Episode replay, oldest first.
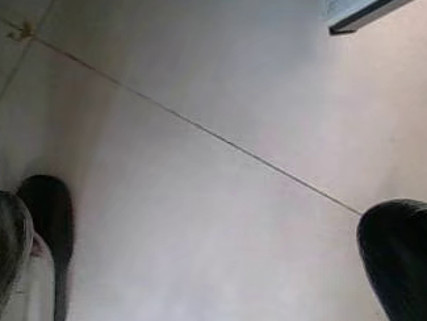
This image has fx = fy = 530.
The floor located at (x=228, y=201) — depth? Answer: The depth is 26.2 inches.
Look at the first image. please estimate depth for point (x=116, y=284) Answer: Close to 24.8 inches.
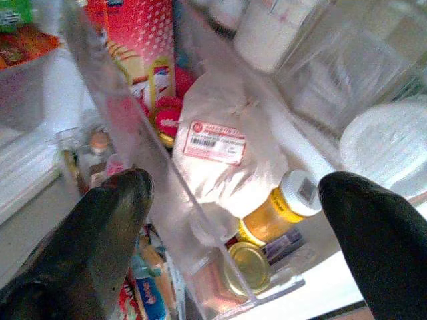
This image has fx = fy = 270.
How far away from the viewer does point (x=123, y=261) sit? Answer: That's 3.0 inches.
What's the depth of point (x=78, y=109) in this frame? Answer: Depth: 26.4 inches.
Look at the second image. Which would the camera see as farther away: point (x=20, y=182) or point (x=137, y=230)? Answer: The more distant is point (x=20, y=182).
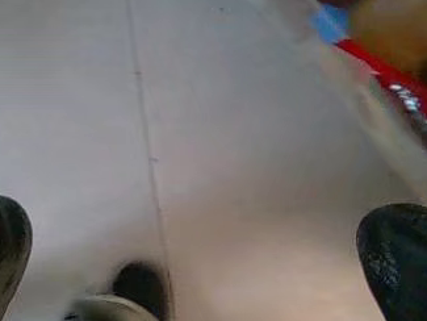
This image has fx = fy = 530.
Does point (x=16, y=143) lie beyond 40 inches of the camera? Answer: no
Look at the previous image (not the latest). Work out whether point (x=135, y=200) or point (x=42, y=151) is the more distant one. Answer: Point (x=42, y=151) is the more distant one.
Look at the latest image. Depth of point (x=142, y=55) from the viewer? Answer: Close to 25.2 inches.
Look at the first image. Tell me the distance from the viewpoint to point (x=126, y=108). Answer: The camera is 24.9 inches from point (x=126, y=108).
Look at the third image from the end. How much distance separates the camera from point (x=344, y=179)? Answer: Roughly 27.4 inches from the viewpoint.
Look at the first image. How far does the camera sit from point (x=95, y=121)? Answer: About 24.5 inches.
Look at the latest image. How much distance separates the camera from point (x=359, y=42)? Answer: 14.5 inches.
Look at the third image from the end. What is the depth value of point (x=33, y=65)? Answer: About 23.8 inches from the camera.
